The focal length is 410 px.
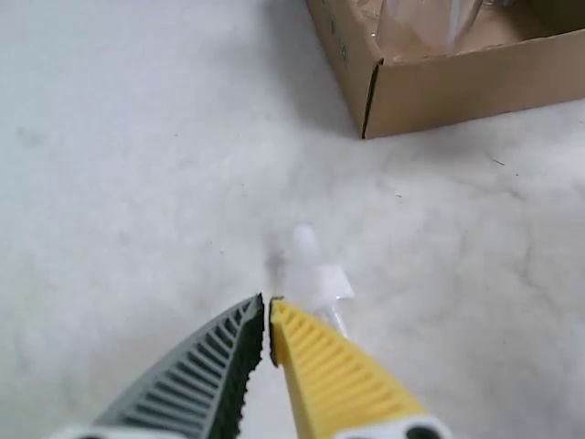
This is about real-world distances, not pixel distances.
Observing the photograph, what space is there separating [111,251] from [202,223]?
0.04 metres

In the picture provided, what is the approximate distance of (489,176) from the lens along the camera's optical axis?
0.21m

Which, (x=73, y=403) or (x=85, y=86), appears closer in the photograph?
(x=73, y=403)

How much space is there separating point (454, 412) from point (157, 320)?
4.97 inches

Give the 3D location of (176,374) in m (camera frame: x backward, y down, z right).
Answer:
(-0.090, 0.034, -0.025)

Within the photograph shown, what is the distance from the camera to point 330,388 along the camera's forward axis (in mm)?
91

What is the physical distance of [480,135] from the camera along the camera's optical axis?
0.23m

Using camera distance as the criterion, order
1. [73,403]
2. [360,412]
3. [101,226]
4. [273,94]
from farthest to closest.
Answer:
[273,94] > [101,226] > [73,403] > [360,412]

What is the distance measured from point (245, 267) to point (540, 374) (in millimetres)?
130

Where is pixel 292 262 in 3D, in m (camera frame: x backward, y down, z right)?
(-0.192, 0.019, -0.001)

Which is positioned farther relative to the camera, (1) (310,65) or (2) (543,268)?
(1) (310,65)

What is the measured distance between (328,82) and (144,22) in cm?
13.4

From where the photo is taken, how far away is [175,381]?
0.293 feet

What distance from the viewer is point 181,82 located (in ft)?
0.82

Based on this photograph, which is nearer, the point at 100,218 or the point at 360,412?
the point at 360,412

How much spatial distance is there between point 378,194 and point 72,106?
0.18 metres

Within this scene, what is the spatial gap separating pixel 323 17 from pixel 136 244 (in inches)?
6.67

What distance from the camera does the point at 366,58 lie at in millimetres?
187

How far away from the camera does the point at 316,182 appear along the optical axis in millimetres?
213

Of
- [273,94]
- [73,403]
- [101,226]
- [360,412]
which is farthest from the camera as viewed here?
[273,94]

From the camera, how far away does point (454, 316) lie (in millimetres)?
178

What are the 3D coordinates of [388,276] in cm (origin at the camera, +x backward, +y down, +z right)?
(-18.7, 2.6, 4.3)

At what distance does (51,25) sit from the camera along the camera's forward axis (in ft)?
0.92
